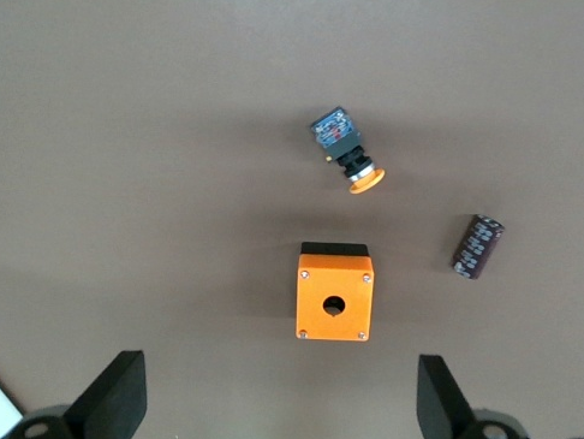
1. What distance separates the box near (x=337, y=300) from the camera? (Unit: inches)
About 18.6 inches.
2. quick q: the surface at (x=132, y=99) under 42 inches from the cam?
Yes.
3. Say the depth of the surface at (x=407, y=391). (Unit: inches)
About 22.2 inches.
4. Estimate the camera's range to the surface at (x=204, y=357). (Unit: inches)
About 22.1 inches.
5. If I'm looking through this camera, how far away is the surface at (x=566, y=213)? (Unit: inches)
About 18.5 inches.
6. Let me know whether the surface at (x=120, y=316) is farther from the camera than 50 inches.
No.
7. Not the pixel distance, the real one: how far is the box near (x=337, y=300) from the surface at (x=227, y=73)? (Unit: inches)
About 9.7 inches.
